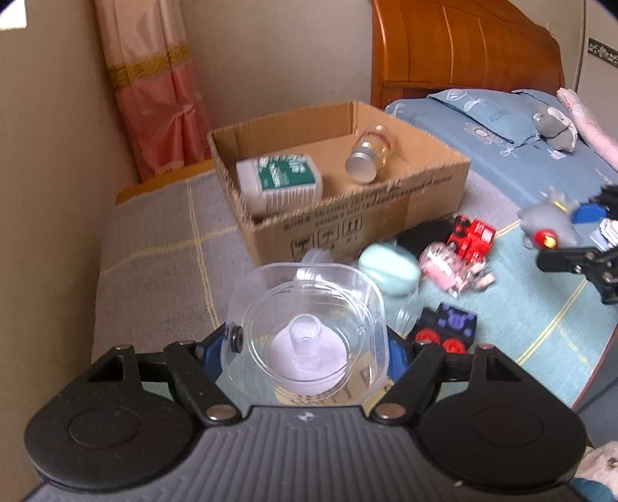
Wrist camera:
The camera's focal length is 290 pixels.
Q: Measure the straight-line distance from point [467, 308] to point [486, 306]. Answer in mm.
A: Somewhere around 23 millimeters.
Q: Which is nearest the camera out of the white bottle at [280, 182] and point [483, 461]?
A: Point [483, 461] is the nearer one.
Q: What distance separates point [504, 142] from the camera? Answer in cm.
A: Depth: 73.1 centimeters.
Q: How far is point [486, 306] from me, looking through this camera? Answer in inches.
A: 9.2 inches.
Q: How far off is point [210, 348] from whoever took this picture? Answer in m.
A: The camera is 0.106 meters from point [210, 348].
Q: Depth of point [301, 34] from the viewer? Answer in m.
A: 0.848 meters or so.
